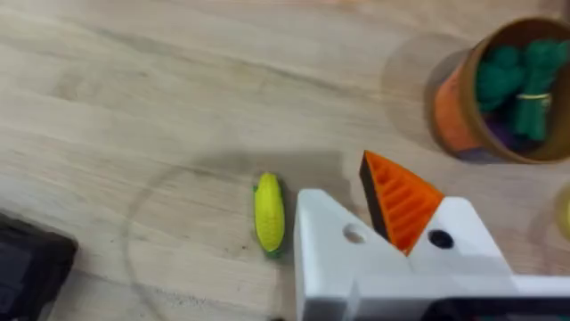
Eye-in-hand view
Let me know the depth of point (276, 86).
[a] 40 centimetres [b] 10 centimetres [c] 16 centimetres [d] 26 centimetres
a
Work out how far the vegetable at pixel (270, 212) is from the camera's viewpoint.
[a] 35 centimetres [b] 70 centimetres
a
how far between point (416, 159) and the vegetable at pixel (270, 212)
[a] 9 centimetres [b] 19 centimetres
b
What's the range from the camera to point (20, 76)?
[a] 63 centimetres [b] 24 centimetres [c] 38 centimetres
c
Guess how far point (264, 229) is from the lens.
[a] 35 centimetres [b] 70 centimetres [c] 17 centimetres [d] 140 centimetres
a
